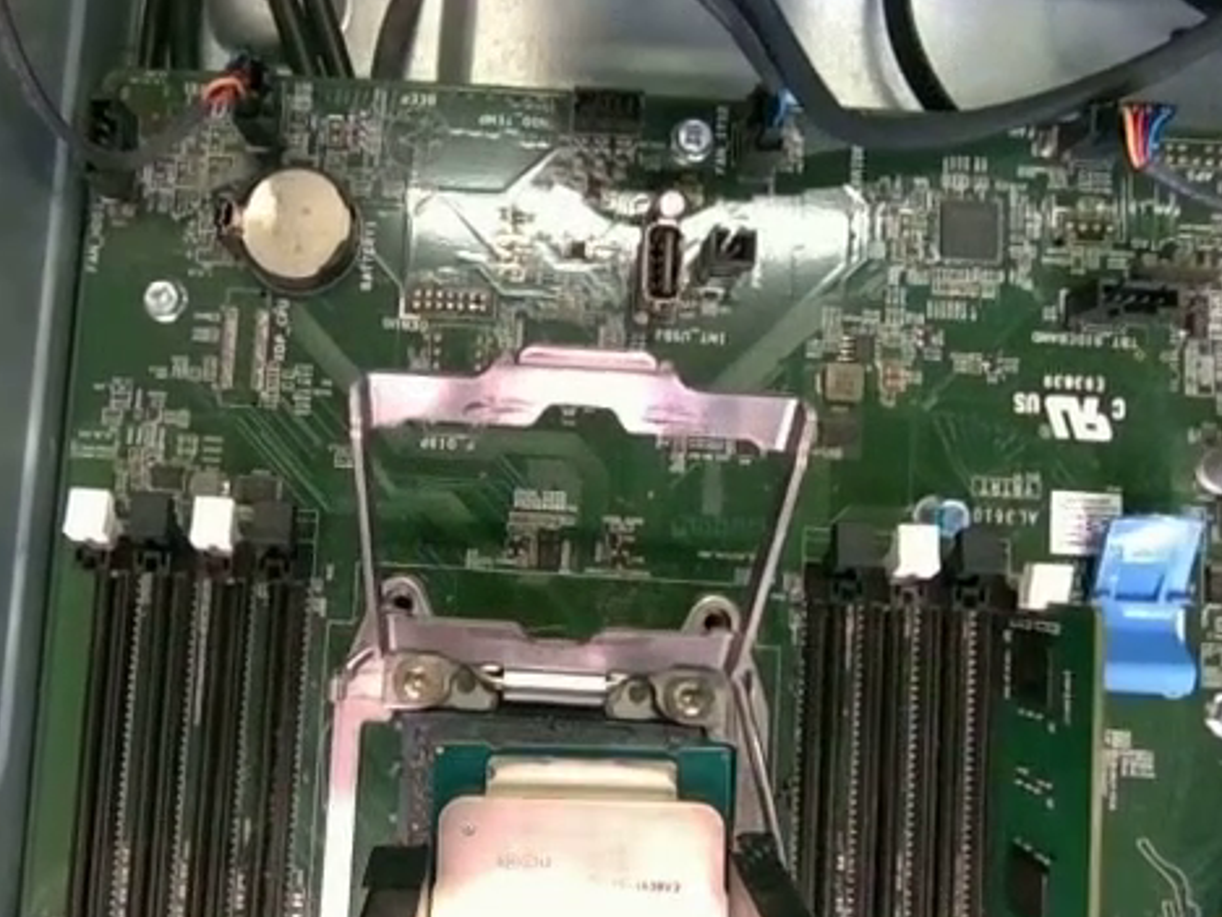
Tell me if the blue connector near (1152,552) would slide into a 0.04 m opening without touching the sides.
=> yep
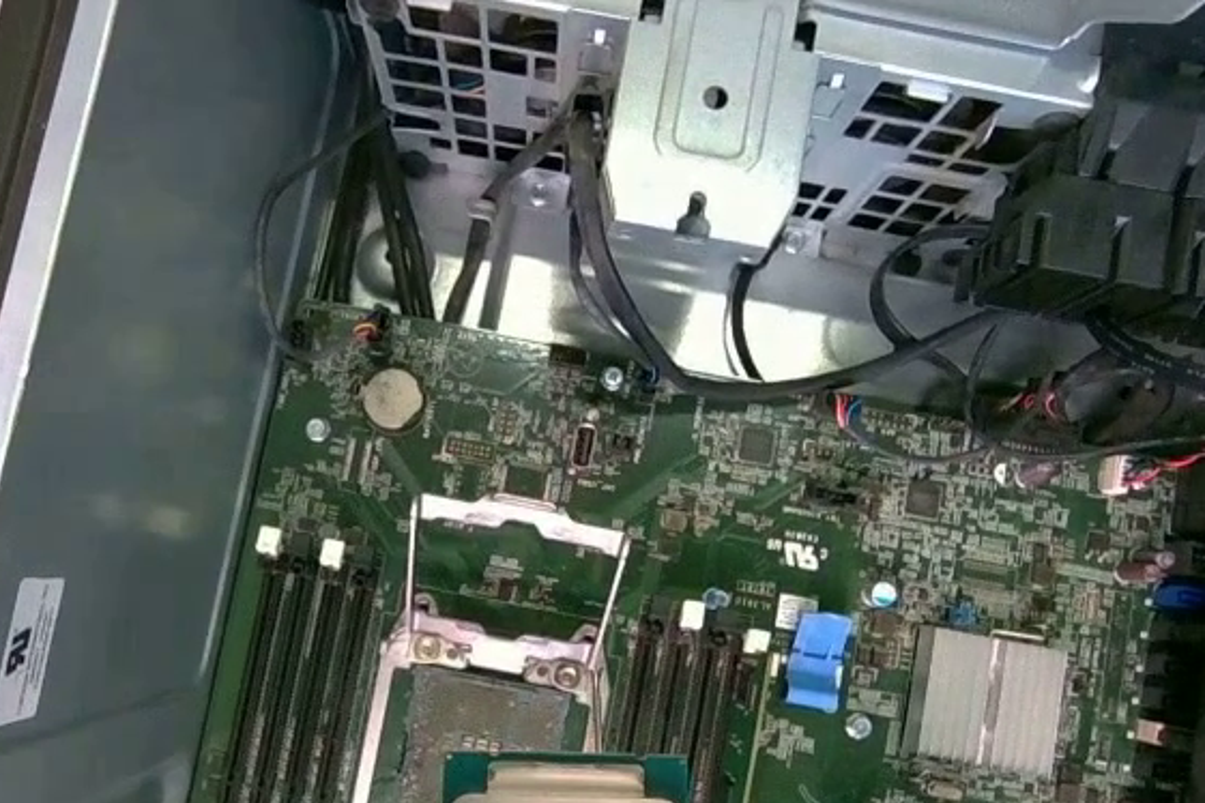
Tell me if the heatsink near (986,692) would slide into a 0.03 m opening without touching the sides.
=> nope
